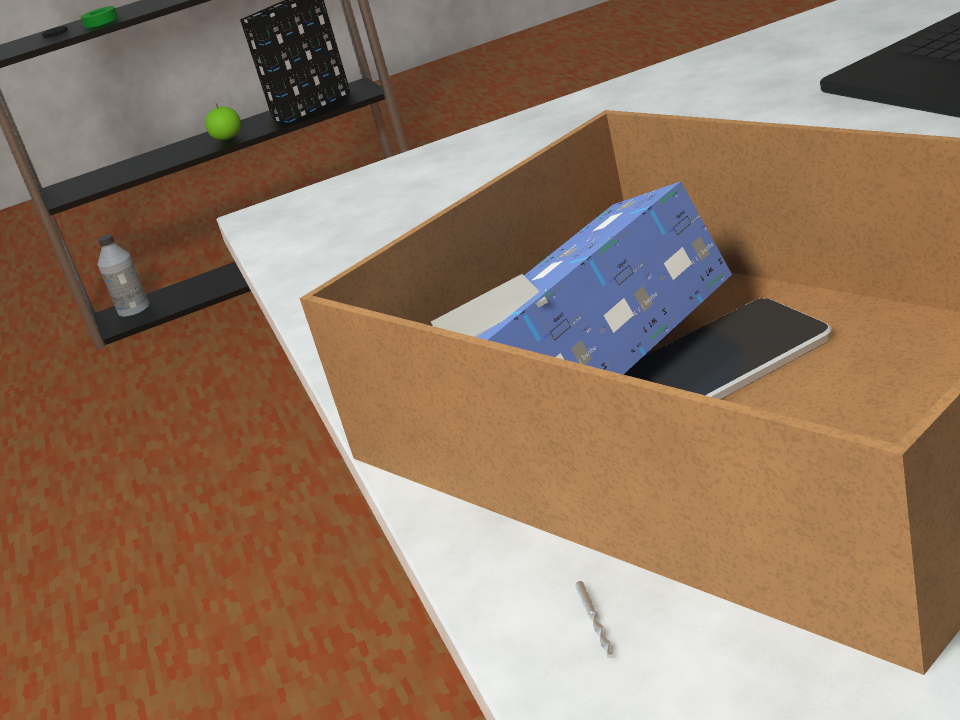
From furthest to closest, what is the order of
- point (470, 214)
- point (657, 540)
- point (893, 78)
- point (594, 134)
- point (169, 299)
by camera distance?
point (169, 299) > point (893, 78) > point (594, 134) > point (470, 214) > point (657, 540)

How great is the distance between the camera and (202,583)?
74.97 inches

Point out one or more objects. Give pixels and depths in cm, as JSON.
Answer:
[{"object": "tile", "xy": [489, 308], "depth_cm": 81.1}]

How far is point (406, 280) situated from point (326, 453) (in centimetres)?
131.2

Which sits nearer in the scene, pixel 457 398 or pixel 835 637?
pixel 835 637

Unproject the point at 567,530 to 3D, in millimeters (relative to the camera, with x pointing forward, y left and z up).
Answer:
(730, -48, -94)

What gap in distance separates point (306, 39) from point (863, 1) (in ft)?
4.893

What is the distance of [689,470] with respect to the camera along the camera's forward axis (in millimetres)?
631

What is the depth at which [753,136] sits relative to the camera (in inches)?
34.79

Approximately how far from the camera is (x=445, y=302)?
88.8 cm

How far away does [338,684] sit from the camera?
5.400 feet

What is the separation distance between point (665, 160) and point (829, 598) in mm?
426

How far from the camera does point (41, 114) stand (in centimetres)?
366.0

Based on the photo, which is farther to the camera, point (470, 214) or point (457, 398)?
point (470, 214)

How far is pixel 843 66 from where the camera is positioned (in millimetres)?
1284

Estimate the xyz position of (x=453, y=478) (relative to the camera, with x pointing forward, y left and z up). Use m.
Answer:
(0.788, 0.016, -0.071)

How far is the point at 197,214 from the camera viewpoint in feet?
10.806

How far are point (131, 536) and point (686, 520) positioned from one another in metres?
1.561
